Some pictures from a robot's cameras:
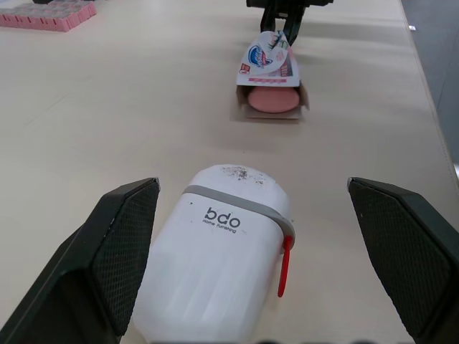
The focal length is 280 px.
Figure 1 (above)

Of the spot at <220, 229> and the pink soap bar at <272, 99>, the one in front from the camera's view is the spot at <220, 229>.
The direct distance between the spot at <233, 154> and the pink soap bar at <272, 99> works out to 7.3 cm.
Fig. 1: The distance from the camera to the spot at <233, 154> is 23.7 cm.
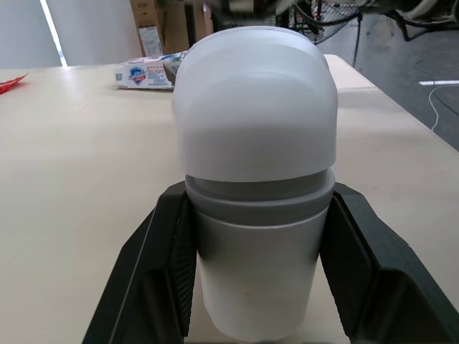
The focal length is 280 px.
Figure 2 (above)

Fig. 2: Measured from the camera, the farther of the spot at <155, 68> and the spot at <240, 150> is the spot at <155, 68>.
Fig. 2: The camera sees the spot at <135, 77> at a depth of 41.7 cm.
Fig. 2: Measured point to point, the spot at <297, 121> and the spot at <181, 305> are 5.1 cm apart.
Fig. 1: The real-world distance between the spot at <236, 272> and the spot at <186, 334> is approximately 3.2 cm.
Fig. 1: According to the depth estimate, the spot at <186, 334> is 11.1 cm from the camera.
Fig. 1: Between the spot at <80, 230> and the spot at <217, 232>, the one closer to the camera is the spot at <80, 230>.
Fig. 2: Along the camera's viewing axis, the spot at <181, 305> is 6.8 cm out.
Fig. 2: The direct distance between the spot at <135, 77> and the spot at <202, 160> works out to 40.0 cm.
